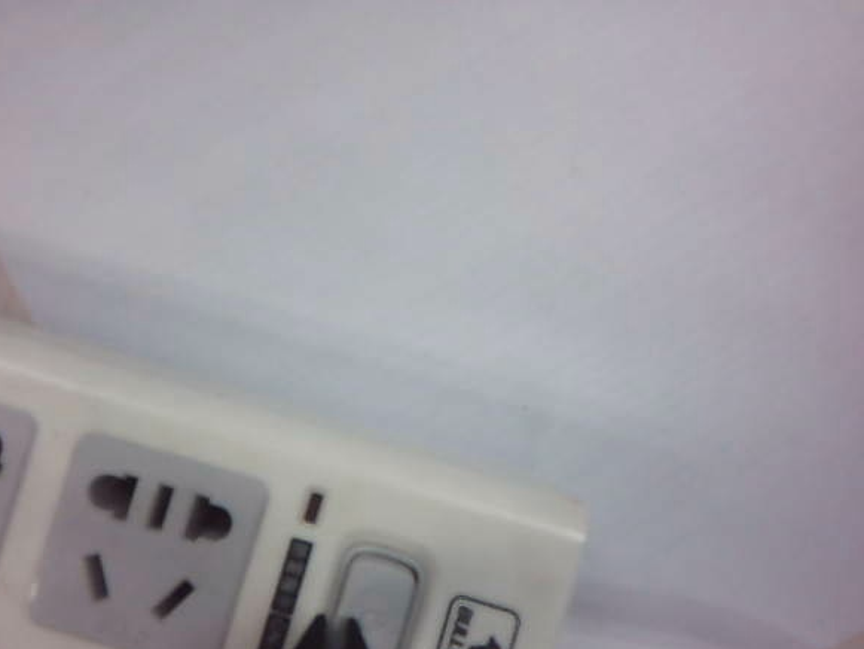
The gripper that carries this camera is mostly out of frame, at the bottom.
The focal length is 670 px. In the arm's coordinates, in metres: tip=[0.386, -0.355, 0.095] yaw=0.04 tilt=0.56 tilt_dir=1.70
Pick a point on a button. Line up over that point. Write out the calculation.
Button: at (379, 584)
Spot straight below the gripper: (352, 589)
Gap right in the image ≈ 0.005 m
Gap up in the image ≈ 0.001 m
Image right, in the arm's axes = (cos(yaw), sin(yaw)) = (cos(0.04), sin(0.04)) = (0.999, 0.040)
Image up, in the arm's axes = (-sin(yaw), cos(yaw)) = (-0.040, 0.999)
Move = gap right · image right + gap up · image up = 0.005 · (0.999, 0.040) + 0.001 · (-0.040, 0.999) = (0.005, 0.001) m
Target = tip + move = (0.386, -0.355) + (0.005, 0.001) = (0.391, -0.354) m
Length of the move = √(0.005² + 0.001²) = 0.005 m
Lined up before the move (within 0.02 m)? 0.005 < 0.02, so yes
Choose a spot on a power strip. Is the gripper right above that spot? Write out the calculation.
Power strip: at (136, 535)
Spot straight below the gripper: (352, 589)
Gap right in the image ≈ -0.037 m
Gap up in the image ≈ 0.008 m
Image right, in the arm's axes = (cos(yaw), sin(yaw)) = (cos(0.04), sin(0.04)) = (0.999, 0.040)
Image up, in the arm's axes = (-sin(yaw), cos(yaw)) = (-0.040, 0.999)
Move = gap right · image right + gap up · image up = -0.037 · (0.999, 0.040) + 0.008 · (-0.040, 0.999) = (-0.037, 0.007) m
Target = tip + move = (0.386, -0.355) + (-0.037, 0.007) = (0.349, -0.348) m
Length of the move = √((-0.037)² + 0.007²) = 0.038 m
Lined up (within 0.02 m)? 0.038 ≥ 0.02, so no
